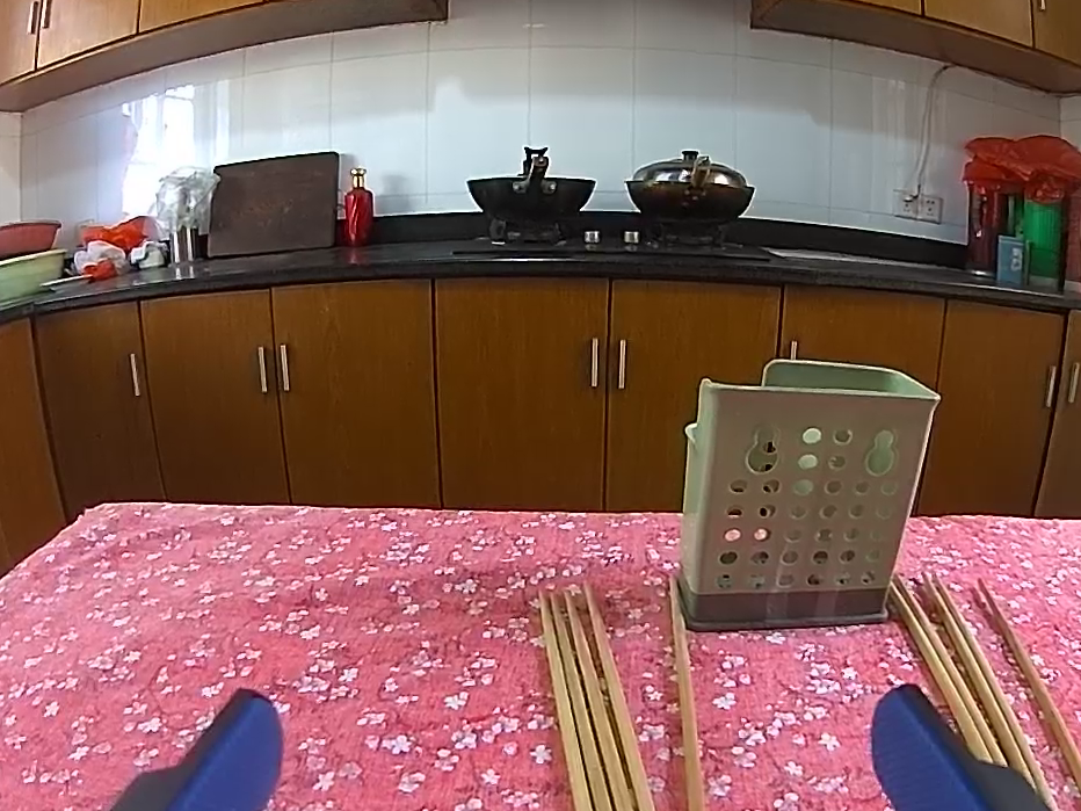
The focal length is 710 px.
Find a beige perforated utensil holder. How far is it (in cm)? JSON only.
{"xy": [806, 462], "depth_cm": 35.8}
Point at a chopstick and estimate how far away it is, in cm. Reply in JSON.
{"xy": [1025, 666], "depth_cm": 34.0}
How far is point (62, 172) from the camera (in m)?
1.792
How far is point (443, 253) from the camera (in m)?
1.530
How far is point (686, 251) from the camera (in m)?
1.567
